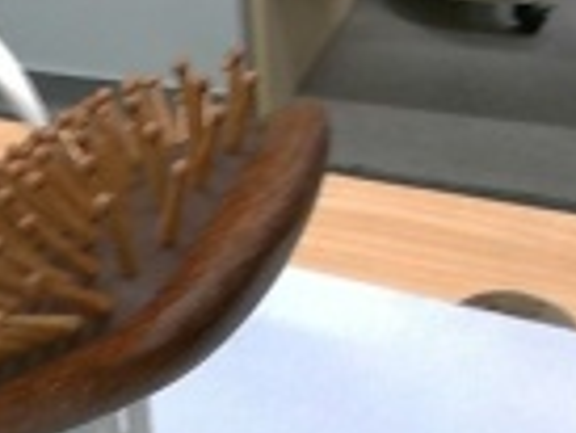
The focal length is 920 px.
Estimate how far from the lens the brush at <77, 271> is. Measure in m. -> 0.139 meters.
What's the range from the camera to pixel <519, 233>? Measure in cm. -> 42.6 centimeters.
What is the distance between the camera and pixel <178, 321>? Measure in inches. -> 5.0 inches.
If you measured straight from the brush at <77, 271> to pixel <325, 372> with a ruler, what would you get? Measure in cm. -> 20.2 centimeters.
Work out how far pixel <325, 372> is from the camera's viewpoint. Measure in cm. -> 33.0 centimeters.
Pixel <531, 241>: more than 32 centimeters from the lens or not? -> Yes.
